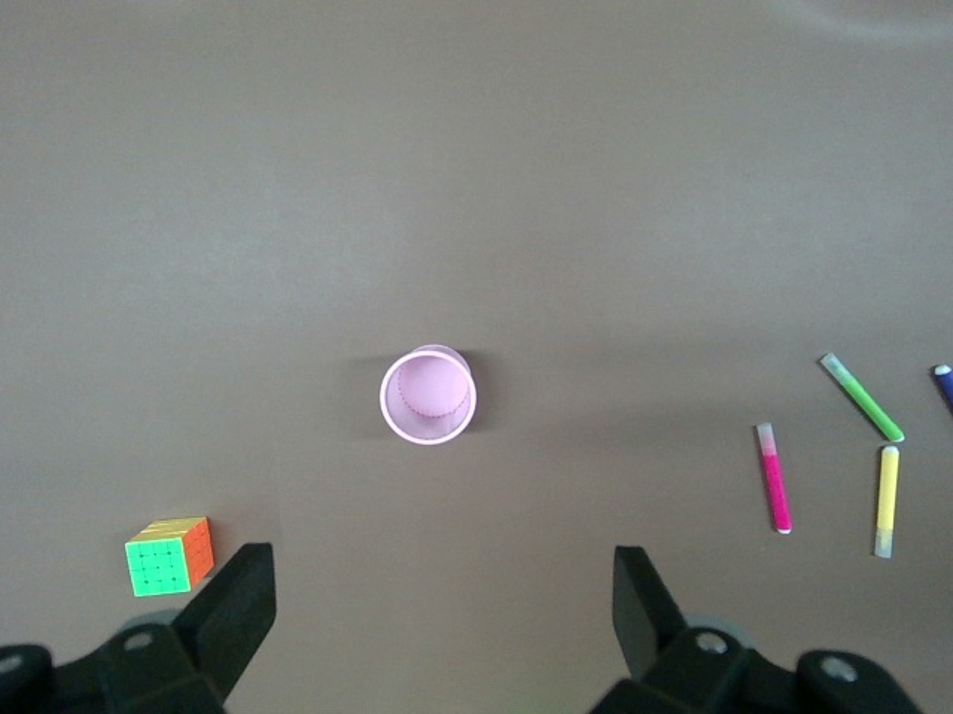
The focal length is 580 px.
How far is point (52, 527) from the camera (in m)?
0.65
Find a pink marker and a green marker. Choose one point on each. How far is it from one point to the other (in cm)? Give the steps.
Pink marker: pixel (766, 435), depth ~ 65.3 cm
Green marker: pixel (849, 383), depth ~ 64.4 cm
Gap in the image plane ~ 10.8 cm
Depth gap = 65.3 - 64.4 = 0.9 cm
Total distance = sqrt(gap in the image plane**2 + depth gap**2) = sqrt(10.8**2 + 0.9**2) = 10.8 cm
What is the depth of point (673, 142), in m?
0.61
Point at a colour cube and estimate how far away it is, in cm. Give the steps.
Position in the image: (170, 557)
Edges: (164, 519), (174, 592)
Apparent size = sqrt((174 - 164)**2 + (592 - 519)**2) = 74 px
True size ~ 8.1 cm
Depth = focal length * true size / apparent size = 580 * 8.1 / 74 = 63.5 cm
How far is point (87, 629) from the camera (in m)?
0.66
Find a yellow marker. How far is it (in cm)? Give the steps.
Position in the image: (891, 454)
Edges: (883, 557), (891, 447)
Apparent size = sqrt((891 - 883)**2 + (557 - 447)**2) = 110 px
True size ~ 13.3 cm
Depth = focal length * true size / apparent size = 580 * 13.3 / 110 = 70.1 cm
